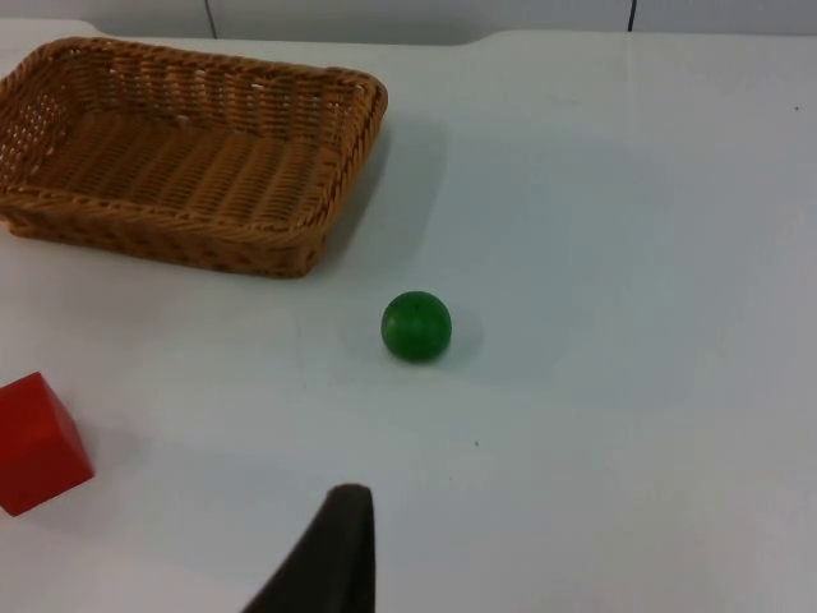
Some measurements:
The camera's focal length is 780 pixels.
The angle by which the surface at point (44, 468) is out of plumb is 6°.
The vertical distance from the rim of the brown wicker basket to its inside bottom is 2.0 in.
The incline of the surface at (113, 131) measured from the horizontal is 1°.
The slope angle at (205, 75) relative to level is 70°.
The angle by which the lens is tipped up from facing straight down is 42°.
